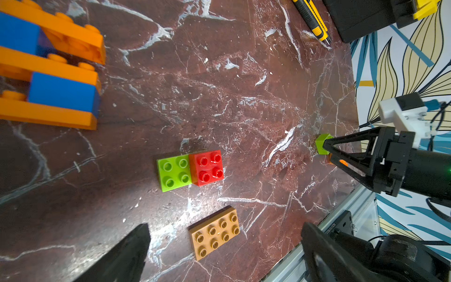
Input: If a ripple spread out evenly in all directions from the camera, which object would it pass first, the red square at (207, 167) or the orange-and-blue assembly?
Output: the orange-and-blue assembly
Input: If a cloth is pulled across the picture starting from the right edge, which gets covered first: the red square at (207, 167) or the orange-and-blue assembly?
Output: the red square
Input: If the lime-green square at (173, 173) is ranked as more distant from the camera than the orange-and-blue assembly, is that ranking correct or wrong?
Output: correct
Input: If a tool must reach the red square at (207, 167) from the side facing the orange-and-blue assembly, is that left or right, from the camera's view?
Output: left
